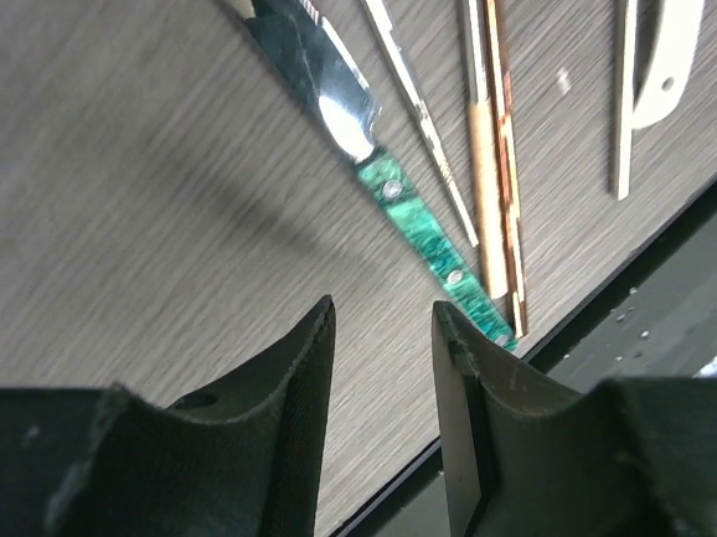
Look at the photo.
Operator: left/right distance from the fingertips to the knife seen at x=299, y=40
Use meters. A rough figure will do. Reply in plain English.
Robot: 0.02 m to the left.
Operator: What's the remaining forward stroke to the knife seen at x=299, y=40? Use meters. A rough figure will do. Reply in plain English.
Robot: Approximately 0.04 m.
